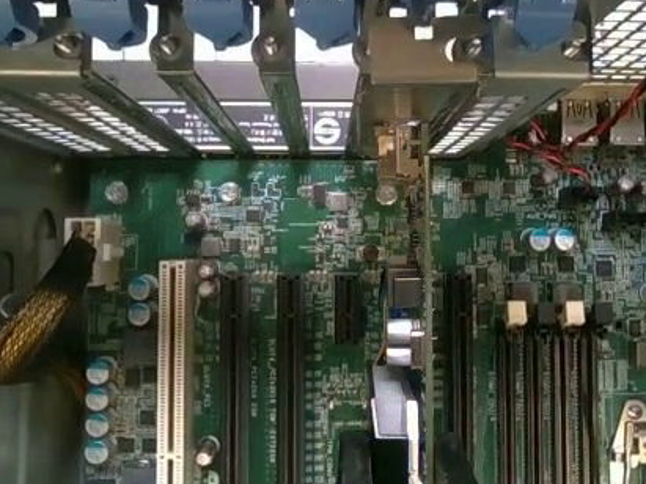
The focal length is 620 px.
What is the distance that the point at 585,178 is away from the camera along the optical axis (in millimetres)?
208

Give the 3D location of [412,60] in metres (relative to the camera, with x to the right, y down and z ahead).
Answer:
(0.018, -0.037, 0.124)

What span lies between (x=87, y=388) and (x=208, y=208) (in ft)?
0.25

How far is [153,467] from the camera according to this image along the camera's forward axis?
0.23 m

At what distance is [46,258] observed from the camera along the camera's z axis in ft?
0.71

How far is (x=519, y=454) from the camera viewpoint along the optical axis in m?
0.23

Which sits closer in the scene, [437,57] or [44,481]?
[437,57]

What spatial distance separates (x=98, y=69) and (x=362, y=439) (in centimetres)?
9.2

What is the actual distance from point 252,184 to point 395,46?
0.12 m

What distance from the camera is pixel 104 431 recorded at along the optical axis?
0.730 feet

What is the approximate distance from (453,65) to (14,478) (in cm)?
17.8

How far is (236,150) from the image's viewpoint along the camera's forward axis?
221 millimetres

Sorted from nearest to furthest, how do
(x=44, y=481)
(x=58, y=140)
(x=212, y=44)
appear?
(x=212, y=44) → (x=58, y=140) → (x=44, y=481)

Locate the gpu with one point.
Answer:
(395,371)

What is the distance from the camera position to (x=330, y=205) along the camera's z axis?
0.762 feet

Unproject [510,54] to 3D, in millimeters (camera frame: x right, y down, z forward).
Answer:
(37, -38, 120)

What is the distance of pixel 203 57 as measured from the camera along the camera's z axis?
0.12 m

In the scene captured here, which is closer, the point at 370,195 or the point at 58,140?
the point at 58,140
